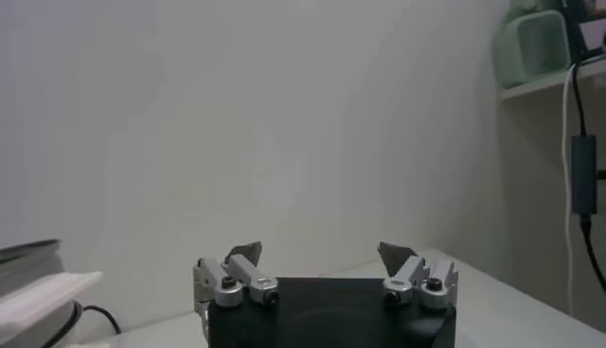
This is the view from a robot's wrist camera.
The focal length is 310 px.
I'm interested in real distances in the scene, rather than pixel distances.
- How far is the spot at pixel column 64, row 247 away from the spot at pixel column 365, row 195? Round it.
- 59 centimeters
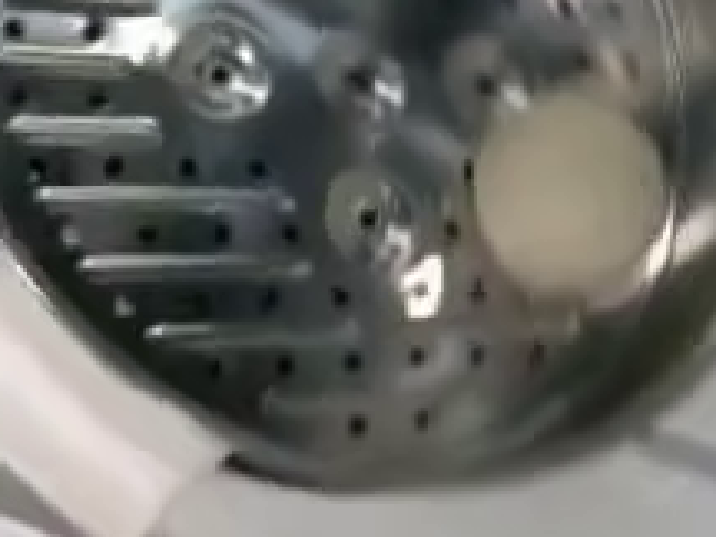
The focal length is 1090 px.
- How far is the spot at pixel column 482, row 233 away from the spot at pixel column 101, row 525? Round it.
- 17 centimeters
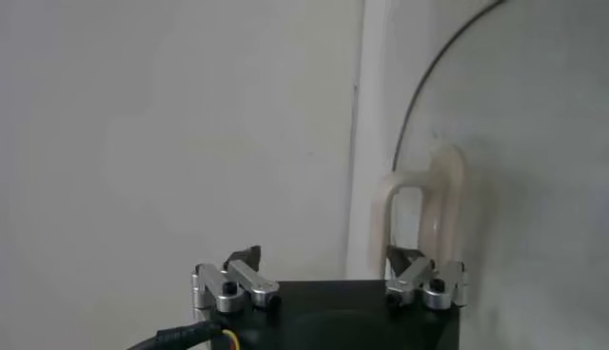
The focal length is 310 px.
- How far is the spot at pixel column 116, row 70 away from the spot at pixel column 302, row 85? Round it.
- 28 centimeters
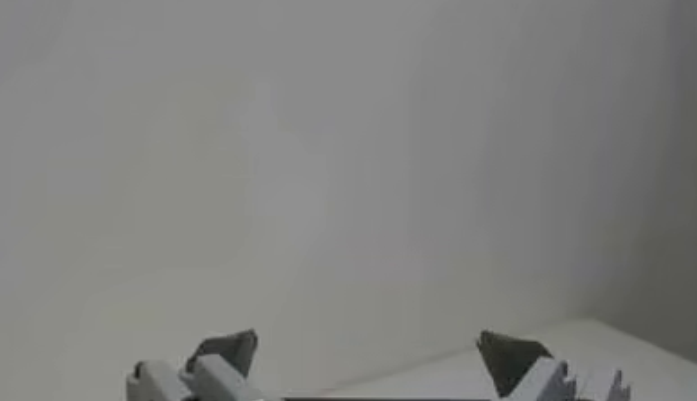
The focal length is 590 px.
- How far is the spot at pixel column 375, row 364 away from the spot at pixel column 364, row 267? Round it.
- 11 centimeters
